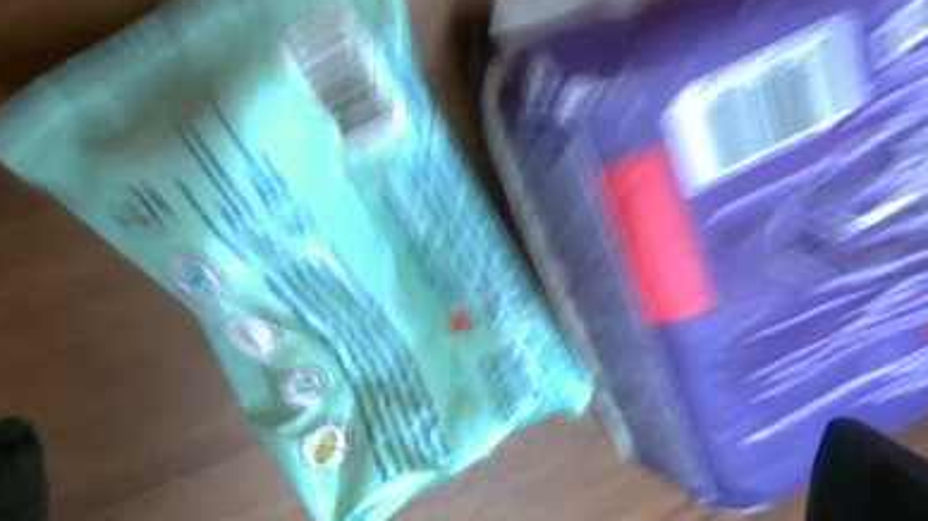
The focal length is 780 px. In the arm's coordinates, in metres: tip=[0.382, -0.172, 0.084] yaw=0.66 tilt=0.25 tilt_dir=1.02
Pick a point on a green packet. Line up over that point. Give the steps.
Green packet: at (237, 139)
Where the gripper would land: (332, 240)
Offset right in the picture ≈ -0.017 m
Offset up in the picture ≈ 0.022 m
Picture right, in the arm's axes = (cos(yaw), sin(yaw)) = (cos(0.66), sin(0.66)) = (0.790, 0.613)
Picture up, in the arm's axes = (-sin(yaw), cos(yaw)) = (-0.613, 0.790)
Move = offset right × picture right + offset up × picture up = -0.017 × (0.790, 0.613) + 0.022 × (-0.613, 0.790) = (-0.027, 0.007) m
Goal = tip + move = (0.382, -0.172) + (-0.027, 0.007) = (0.355, -0.165) m
Length of the move = √((-0.027)² + 0.007²) = 0.028 m
Lined up already (within 0.02 m)? 0.028 ≥ 0.02, so no
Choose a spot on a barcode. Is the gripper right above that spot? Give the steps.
Barcode: at (780, 94)
Where the gripper would land: (332, 240)
Offset right in the picture ≈ 0.076 m
Offset up in the picture ≈ 0.034 m
Picture right, in the arm's axes = (cos(yaw), sin(yaw)) = (cos(0.66), sin(0.66)) = (0.790, 0.613)
Picture up, in the arm's axes = (-sin(yaw), cos(yaw)) = (-0.613, 0.790)
Move = offset right × picture right + offset up × picture up = 0.076 × (0.790, 0.613) + 0.034 × (-0.613, 0.790) = (0.039, 0.073) m
Goal = tip + move = (0.382, -0.172) + (0.039, 0.073) = (0.421, -0.099) m
Length of the move = √(0.039² + 0.073²) = 0.083 m
Lined up (within 0.02 m)? 0.083 ≥ 0.02, so no
